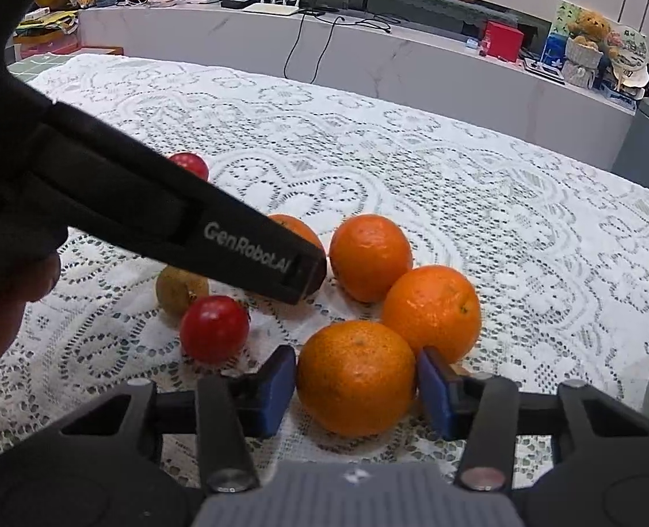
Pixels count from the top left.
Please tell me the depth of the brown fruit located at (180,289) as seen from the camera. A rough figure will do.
0.19 m
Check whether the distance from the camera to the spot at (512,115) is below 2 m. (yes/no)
yes
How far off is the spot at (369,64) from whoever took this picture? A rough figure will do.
1.40 m
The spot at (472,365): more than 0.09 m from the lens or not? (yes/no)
yes
